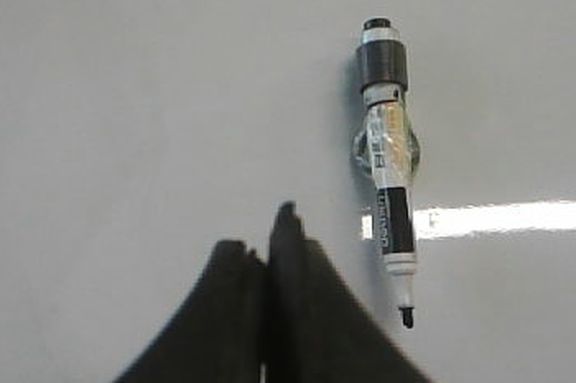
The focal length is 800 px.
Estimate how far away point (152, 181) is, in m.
0.39
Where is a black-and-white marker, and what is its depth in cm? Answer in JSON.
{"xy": [385, 168], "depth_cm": 35.6}
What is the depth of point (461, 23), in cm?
39.3
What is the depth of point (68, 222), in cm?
38.3
